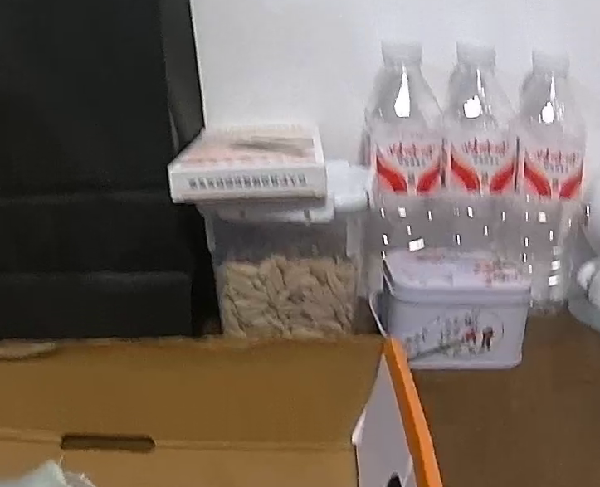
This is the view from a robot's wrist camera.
<question>Depth reading at the surface at [412, 403]?
[A] 10 in
[B] 18 in
[C] 31 in</question>
<answer>A</answer>
<question>distance camera the surface at [52, 177]
[A] 3 in
[B] 9 in
[C] 17 in
[D] 5 in</question>
<answer>C</answer>
<question>camera to the surface at [53, 365] distance pls
[A] 13 in
[B] 6 in</question>
<answer>A</answer>
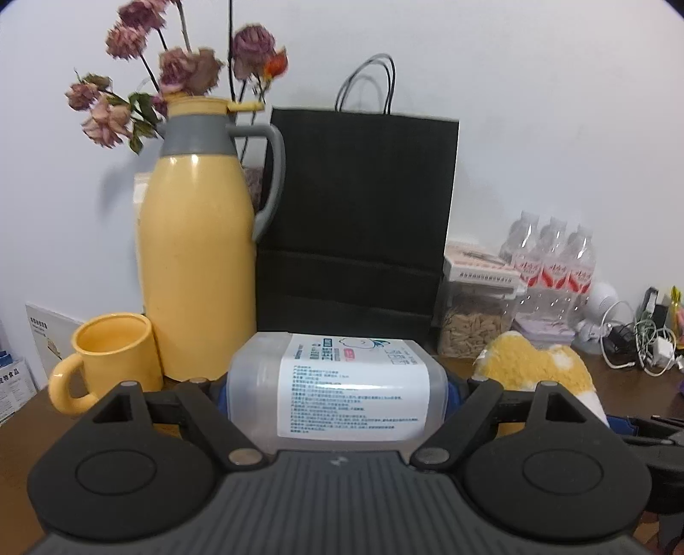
<question>Depth reading at the surface at [131, 213]?
[A] 22 in
[B] 41 in</question>
<answer>A</answer>
<question>distance camera the surface at [385, 431]
[A] 4 in
[B] 1 in
[C] 2 in</question>
<answer>A</answer>
<question>camera to the surface at [106, 307] distance pls
[A] 5 in
[B] 15 in
[C] 9 in
[D] 25 in</question>
<answer>D</answer>
